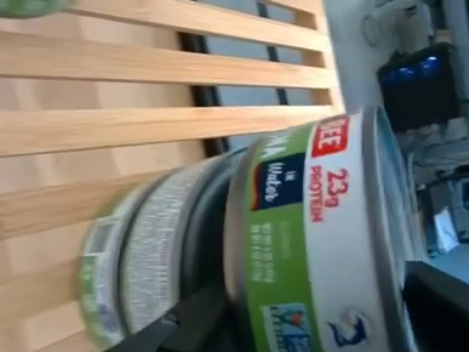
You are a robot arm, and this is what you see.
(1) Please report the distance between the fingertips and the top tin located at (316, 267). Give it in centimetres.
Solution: 2.5
